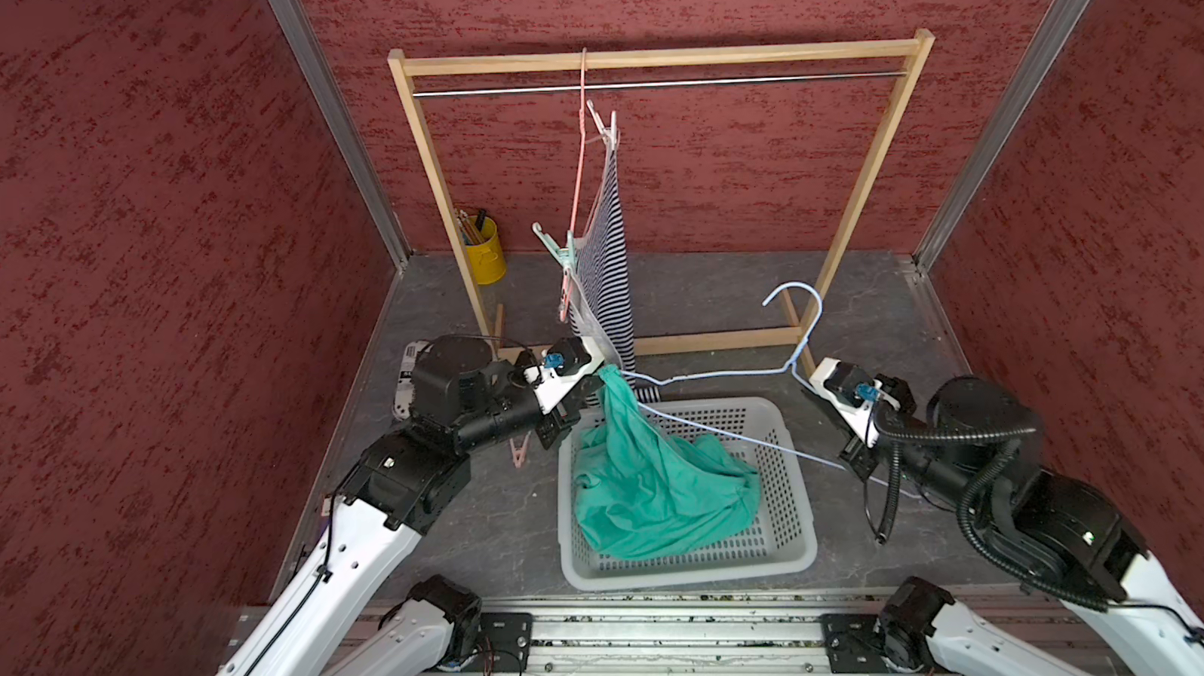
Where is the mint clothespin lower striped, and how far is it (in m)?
(566, 256), 0.607 m
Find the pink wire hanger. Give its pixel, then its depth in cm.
(564, 298), 59.5 cm
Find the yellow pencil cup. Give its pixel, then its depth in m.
(488, 267), 1.123 m
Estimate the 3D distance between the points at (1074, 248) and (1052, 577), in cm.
63.6
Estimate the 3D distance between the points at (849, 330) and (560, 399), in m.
0.747
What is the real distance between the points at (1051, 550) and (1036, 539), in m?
0.012
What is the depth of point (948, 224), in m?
1.172
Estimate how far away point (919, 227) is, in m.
1.203
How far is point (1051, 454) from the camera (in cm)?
89.0
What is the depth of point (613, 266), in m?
0.905
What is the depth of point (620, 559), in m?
0.814
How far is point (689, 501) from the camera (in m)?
0.795
